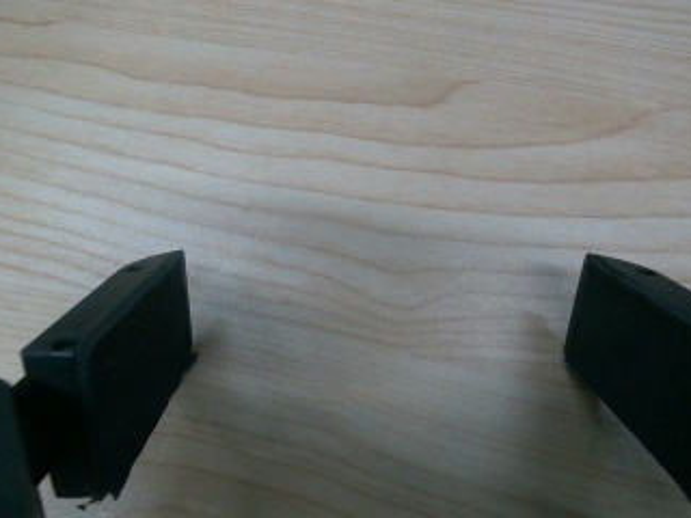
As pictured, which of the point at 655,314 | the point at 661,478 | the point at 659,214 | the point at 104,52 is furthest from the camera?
the point at 104,52

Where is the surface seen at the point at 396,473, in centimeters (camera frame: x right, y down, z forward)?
(1.0, 4.2, 9.1)

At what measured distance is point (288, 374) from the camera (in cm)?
9.9

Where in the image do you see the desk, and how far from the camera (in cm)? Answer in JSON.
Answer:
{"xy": [361, 162], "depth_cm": 12.5}

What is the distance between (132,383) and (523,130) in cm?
11.6

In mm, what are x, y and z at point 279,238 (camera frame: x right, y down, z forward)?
(-16, -5, 114)

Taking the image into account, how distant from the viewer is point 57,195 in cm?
11.8

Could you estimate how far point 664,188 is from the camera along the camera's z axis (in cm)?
12.3

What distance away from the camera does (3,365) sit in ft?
0.321

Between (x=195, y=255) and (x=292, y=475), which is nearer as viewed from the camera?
(x=292, y=475)

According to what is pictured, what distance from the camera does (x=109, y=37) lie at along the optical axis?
146 mm

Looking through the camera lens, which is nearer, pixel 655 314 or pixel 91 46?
pixel 655 314

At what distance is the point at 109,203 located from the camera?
11.7 cm

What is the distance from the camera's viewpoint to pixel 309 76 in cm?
13.9

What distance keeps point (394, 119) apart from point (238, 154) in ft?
0.145

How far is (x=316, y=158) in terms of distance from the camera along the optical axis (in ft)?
0.411

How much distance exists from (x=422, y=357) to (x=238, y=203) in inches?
2.30

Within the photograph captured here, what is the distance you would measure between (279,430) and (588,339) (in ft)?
0.200
